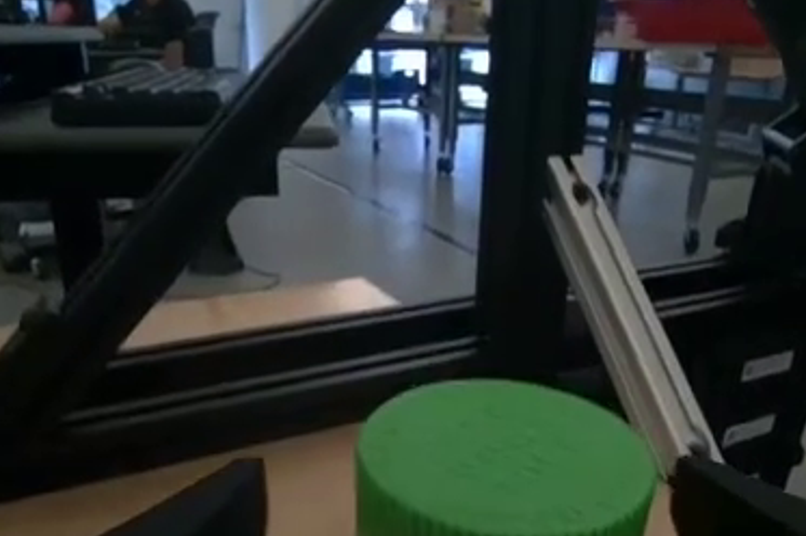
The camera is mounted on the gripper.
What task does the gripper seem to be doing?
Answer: Reaching to grasp a round lid
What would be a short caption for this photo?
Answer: Gripper at a green lid in a workshop
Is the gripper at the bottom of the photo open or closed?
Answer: Open
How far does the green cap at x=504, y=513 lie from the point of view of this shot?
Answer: 8.5 cm
